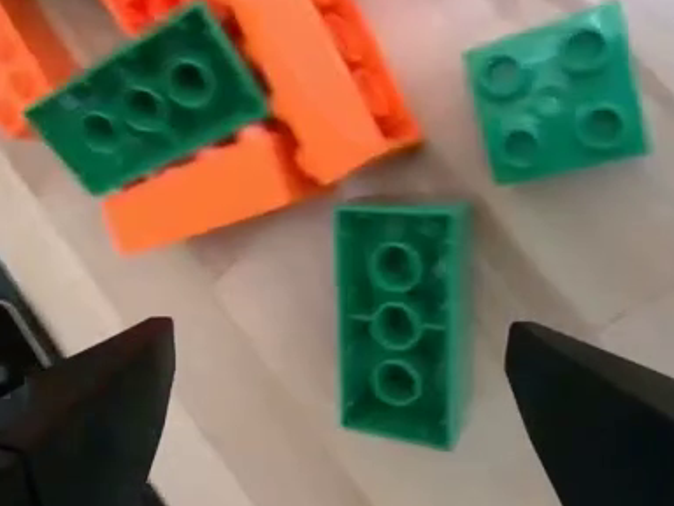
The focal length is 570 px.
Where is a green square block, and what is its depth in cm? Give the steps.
Pixel: (555, 92)
Edge pixels: (541, 28), (574, 171)
Span in the image = √((574 - 541)² + (171 - 28)²) = 147 px
Actual span ≈ 3.2 cm
Distance from the camera = focal length × actual span / span in the image = 570 × 3.2 / 147 = 12.4 cm
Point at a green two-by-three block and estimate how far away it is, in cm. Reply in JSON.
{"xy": [399, 324], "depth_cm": 15.1}
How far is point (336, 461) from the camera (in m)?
0.19
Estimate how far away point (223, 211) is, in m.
0.15
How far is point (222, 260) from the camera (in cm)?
19.9
